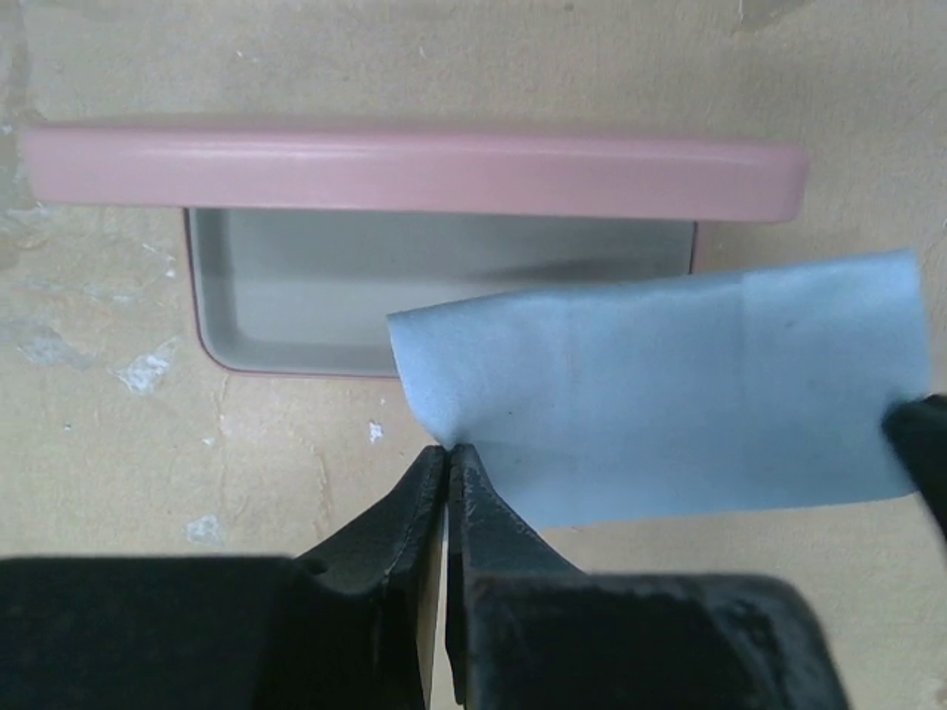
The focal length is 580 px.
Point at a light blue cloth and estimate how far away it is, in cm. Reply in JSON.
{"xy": [688, 395], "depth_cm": 15.2}
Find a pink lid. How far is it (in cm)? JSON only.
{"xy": [193, 161], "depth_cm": 10.8}
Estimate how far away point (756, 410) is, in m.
0.153
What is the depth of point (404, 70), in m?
0.180
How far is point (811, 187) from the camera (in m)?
0.188
